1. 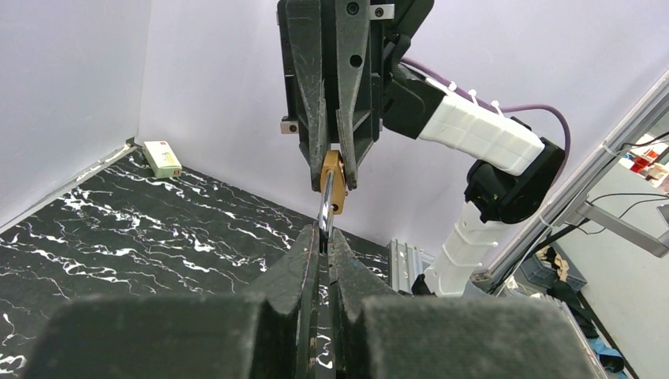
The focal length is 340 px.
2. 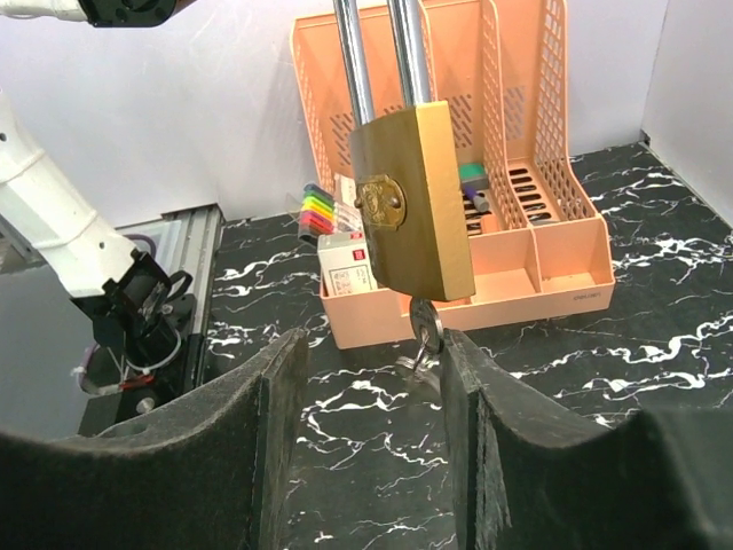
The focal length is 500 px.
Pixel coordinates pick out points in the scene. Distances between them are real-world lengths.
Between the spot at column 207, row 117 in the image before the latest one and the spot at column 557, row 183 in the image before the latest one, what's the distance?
Around 34.1 inches
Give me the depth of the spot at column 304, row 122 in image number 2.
Around 30.1 inches
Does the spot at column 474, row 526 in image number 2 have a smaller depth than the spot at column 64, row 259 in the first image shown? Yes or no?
Yes
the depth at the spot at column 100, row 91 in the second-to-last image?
Around 27.6 inches
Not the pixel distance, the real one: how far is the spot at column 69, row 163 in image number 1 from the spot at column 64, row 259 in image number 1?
Around 9.3 inches
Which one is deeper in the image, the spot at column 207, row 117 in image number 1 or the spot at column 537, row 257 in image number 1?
The spot at column 537, row 257 in image number 1
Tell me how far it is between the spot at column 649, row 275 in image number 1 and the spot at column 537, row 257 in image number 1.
Around 25.1 inches
